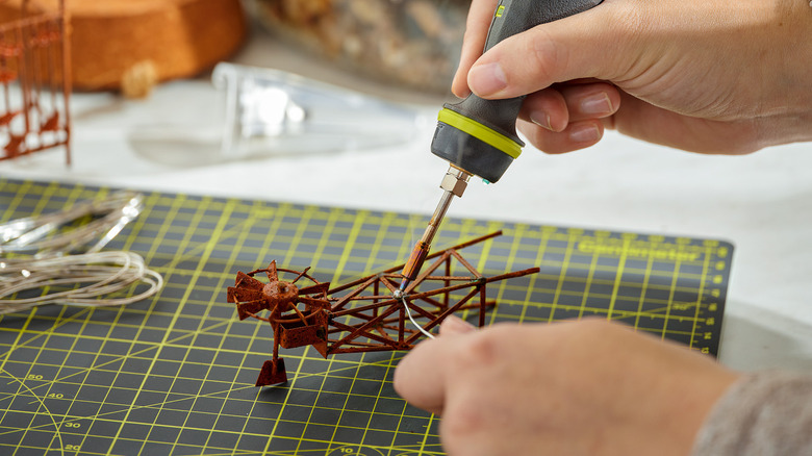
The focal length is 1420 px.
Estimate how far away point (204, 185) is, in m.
0.683
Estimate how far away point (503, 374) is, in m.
0.402
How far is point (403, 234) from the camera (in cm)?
63.0
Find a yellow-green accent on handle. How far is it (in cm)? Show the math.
Pixel: (480, 132)
Endpoints: (439, 112), (521, 152)
Apparent span = sqrt((521 - 439)**2 + (152 - 112)**2) = 91 px
Actual span ~ 3.2 cm
Depth = focal length * actual span / apparent span = 1420 * 3.2 / 91 = 49.9 cm
